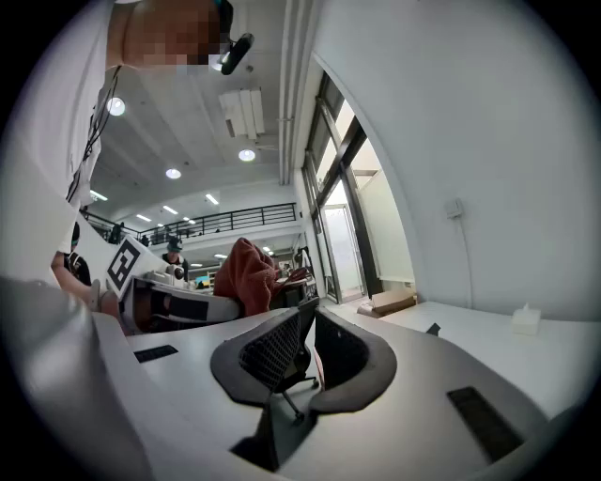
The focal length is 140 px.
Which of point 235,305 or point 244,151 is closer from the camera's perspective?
point 235,305

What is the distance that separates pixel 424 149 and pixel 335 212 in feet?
10.12

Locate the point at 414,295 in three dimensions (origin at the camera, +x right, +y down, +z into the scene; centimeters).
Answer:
(70.9, 36.4, 75.1)

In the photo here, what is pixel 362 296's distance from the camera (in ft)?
10.59

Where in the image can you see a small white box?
[524, 318]

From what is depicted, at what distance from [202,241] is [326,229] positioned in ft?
15.12

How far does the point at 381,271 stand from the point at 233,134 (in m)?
5.18

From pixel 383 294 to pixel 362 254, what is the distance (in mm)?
1000

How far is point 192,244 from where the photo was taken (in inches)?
181.57

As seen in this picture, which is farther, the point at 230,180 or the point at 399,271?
the point at 230,180

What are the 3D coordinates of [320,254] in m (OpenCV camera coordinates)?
(0.470, 0.452, 4.290)

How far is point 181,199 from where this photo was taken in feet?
15.17

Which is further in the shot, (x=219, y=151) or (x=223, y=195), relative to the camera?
(x=223, y=195)

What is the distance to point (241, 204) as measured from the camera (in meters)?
5.10

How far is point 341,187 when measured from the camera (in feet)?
9.17

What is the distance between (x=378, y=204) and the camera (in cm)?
157.4

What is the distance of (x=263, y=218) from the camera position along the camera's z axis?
200.58 inches

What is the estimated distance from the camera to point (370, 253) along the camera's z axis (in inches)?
70.93
